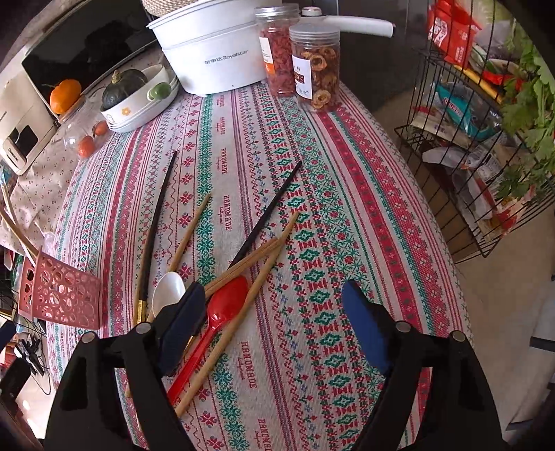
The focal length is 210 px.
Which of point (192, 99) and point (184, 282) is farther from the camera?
point (192, 99)

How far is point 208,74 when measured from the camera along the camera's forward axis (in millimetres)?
256

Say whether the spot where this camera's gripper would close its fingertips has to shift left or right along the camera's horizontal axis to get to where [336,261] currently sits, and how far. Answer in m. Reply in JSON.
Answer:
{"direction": "right", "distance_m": 0.051}

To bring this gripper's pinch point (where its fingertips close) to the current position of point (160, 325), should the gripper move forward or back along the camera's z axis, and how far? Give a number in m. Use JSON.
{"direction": "back", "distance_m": 0.057}

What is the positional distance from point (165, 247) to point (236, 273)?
9.1 centimetres

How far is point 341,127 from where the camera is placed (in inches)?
9.28

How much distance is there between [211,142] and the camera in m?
0.258

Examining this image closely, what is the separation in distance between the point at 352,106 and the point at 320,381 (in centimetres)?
32.3

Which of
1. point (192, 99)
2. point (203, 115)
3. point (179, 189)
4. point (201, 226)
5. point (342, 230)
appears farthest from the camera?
point (192, 99)

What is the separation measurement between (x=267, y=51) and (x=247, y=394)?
378 mm

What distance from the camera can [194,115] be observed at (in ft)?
0.964

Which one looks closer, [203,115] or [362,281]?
[362,281]

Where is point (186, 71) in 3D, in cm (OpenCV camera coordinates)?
(-14.3, -25.7, 25.7)

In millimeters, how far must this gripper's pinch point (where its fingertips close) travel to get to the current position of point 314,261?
57

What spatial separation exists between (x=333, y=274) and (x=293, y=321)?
5.0cm

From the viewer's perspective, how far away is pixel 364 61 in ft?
1.386

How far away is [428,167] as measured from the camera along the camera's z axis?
0.304 meters

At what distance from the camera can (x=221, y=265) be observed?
186 mm

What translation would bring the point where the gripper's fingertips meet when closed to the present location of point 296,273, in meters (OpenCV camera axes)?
(0.018, 0.000, 0.044)

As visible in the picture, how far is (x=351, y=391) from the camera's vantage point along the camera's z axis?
120 millimetres

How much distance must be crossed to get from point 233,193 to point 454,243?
0.410m

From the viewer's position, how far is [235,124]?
10.42 inches

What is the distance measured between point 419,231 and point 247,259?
156 mm

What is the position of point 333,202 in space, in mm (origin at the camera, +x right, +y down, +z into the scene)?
(56, -25, 194)

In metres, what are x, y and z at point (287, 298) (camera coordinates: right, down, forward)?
(0.011, 0.055, 0.165)

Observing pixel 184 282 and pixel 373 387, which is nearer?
pixel 373 387

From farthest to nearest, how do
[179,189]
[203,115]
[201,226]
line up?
[203,115]
[179,189]
[201,226]
